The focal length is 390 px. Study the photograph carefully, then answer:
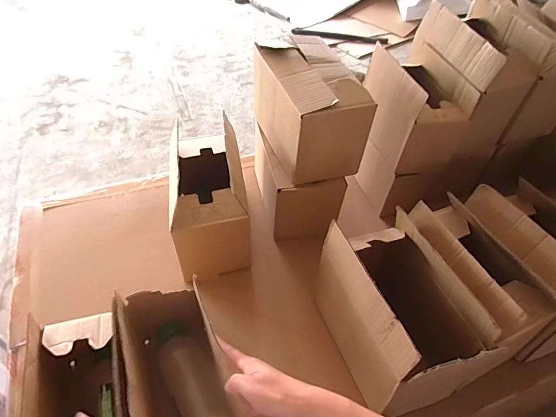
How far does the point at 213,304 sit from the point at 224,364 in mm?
264

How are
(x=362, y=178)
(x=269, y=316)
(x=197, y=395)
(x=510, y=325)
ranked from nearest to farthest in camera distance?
(x=510, y=325), (x=197, y=395), (x=269, y=316), (x=362, y=178)

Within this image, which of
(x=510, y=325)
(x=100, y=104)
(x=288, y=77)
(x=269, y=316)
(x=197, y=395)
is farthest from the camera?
(x=100, y=104)

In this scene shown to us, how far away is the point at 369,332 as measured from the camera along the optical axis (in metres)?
0.514

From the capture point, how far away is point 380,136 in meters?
0.808

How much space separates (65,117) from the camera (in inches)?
96.27

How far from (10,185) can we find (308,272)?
6.350ft

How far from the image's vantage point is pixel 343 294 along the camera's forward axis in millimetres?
576

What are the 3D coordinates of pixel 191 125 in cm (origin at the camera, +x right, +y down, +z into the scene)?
(-55.3, -52.9, 247.8)

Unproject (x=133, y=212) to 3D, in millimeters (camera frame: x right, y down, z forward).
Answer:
(-314, 9, 848)

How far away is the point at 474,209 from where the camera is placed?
0.656 metres

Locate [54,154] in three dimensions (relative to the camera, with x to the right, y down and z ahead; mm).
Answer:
(-1270, -310, 2218)

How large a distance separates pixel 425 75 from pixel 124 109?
219.5cm

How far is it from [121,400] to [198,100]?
238.8 cm

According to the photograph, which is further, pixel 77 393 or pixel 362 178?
pixel 362 178

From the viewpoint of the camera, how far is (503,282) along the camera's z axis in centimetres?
61.9

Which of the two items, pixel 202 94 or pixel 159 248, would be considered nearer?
pixel 159 248

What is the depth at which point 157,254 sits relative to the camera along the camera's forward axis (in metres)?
0.774

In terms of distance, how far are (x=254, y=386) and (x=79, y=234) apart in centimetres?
56.2

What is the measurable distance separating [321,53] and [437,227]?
1.230ft

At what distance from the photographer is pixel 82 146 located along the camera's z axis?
2.271 metres

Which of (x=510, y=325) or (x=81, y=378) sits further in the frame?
(x=81, y=378)

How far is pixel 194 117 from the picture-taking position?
8.258 ft
